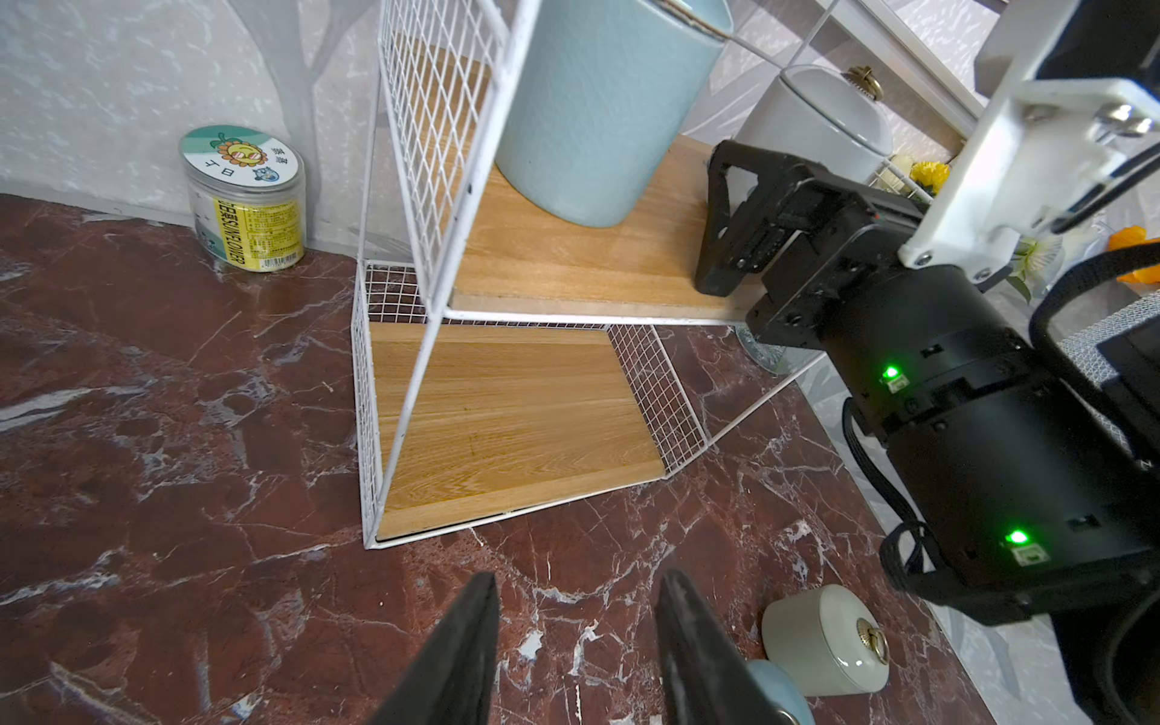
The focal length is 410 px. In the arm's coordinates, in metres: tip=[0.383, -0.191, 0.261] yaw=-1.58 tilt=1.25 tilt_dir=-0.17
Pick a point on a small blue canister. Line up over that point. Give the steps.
Small blue canister: pixel (622, 58)
Spot straight below the gripper: (406, 700)
Offset right in the picture ~ -0.015 m (as if seen from straight overhead; perspective puts the point's pixel right of the landing spot)
Offset up in the picture ~ 0.140 m
Picture right, in the arm's axes = (cos(yaw), sin(yaw)) = (cos(-1.58), sin(-1.58)) = (-0.009, -1.000)
Picture up, in the arm's axes = (-sin(yaw), cos(yaw)) = (1.000, -0.009)
Move = offset right * picture right + offset up * picture up = -0.015 * (-0.009, -1.000) + 0.140 * (1.000, -0.009) = (0.140, 0.014) m
Target = tip + move = (0.383, -0.191) + (0.140, 0.014) = (0.523, -0.177) m
Distance to move = sqrt(0.140**2 + 0.014**2) = 0.141 m
Lined up already (within 0.02 m)? 0.141 >= 0.02, so no
